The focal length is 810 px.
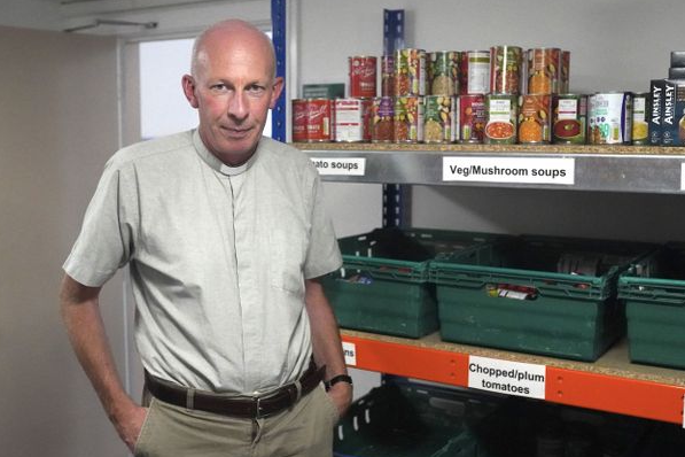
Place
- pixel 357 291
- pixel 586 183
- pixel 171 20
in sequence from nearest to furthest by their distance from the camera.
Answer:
1. pixel 586 183
2. pixel 357 291
3. pixel 171 20

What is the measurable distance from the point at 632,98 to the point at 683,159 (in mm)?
210

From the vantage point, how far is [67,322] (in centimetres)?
175

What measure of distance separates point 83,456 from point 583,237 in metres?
2.37

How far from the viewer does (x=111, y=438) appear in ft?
11.9

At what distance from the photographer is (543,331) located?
1.78 metres

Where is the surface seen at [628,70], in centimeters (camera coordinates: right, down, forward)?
(79, -43, 221)

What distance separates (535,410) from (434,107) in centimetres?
93

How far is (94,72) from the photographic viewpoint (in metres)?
3.44

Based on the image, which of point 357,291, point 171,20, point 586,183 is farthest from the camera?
point 171,20

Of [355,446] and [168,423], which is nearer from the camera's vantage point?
[168,423]

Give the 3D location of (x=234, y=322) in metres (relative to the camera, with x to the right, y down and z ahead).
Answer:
(-0.22, 0.19, 1.67)

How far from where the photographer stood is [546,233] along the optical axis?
2387 millimetres

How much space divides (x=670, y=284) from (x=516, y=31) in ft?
3.49

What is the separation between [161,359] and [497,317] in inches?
29.2

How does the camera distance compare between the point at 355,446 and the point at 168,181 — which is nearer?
the point at 168,181

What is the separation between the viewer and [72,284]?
172 cm

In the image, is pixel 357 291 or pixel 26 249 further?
pixel 26 249

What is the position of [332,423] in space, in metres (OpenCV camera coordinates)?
(-0.02, 0.44, 1.86)

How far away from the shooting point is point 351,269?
2026 mm

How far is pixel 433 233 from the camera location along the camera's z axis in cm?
239

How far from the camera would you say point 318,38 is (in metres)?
2.81

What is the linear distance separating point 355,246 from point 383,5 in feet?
2.78
